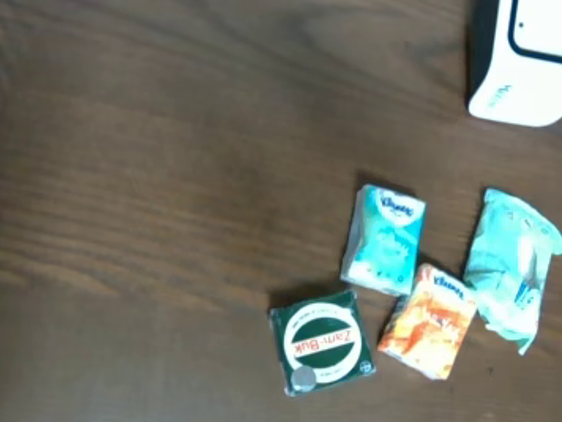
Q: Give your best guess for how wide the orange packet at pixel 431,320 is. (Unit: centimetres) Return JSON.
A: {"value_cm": 5.5}
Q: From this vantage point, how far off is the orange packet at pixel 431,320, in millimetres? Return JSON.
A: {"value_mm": 375}
